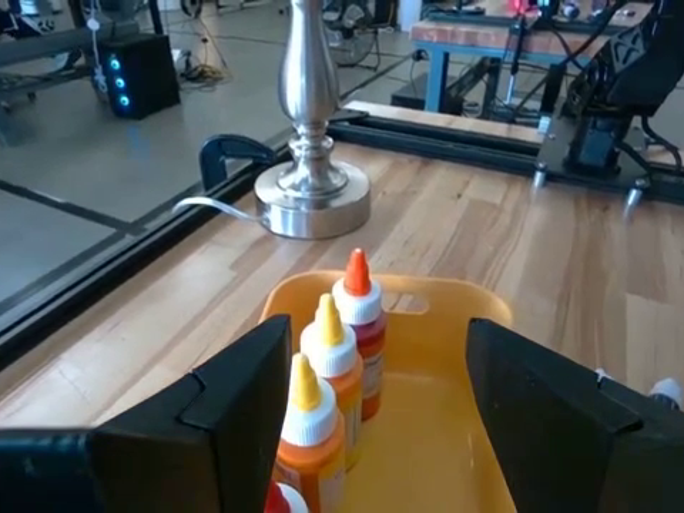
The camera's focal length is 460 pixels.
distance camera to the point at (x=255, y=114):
3.6 m
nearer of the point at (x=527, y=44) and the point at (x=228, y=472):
The point at (x=228, y=472)
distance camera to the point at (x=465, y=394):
0.3 m
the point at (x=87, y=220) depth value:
2.3 m
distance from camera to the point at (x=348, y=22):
5.2 m
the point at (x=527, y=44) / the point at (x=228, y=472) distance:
1.7 m
